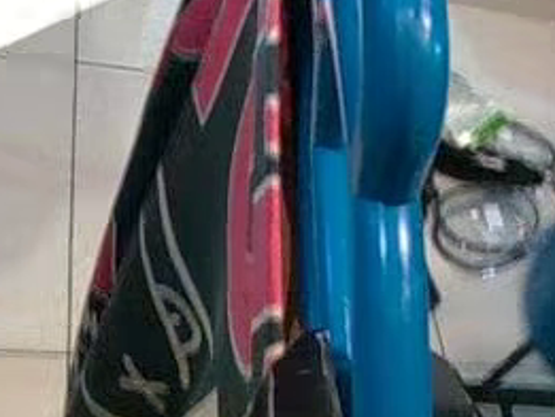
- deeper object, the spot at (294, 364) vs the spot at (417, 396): the spot at (294, 364)
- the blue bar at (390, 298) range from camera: 72 mm
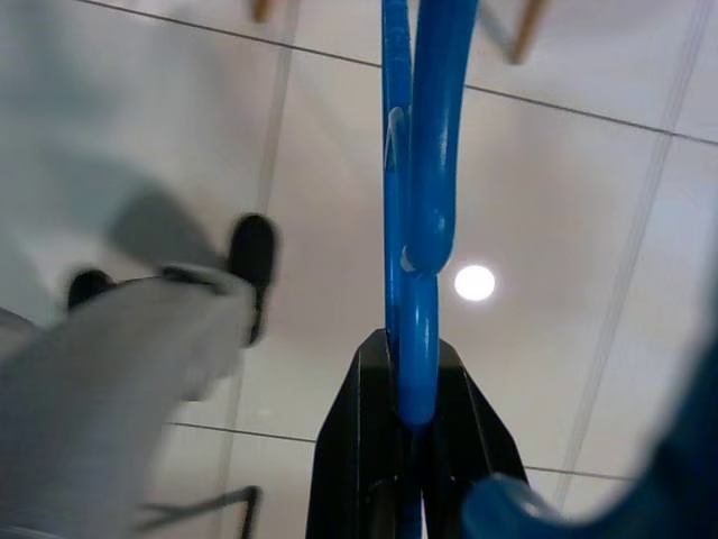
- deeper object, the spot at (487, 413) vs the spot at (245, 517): the spot at (245, 517)
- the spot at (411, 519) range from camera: 71 mm
